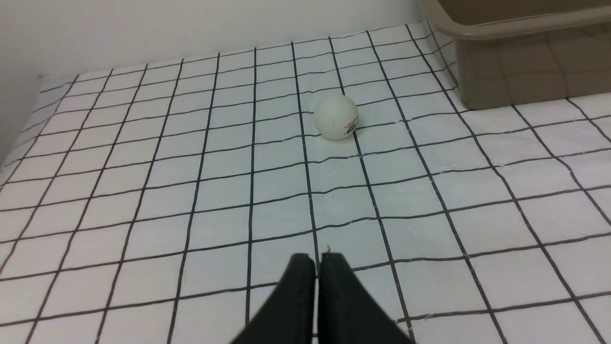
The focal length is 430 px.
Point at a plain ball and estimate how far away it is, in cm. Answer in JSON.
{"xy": [336, 113], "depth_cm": 36.6}
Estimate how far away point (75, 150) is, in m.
0.434
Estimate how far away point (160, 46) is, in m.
0.555
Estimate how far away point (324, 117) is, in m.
0.371
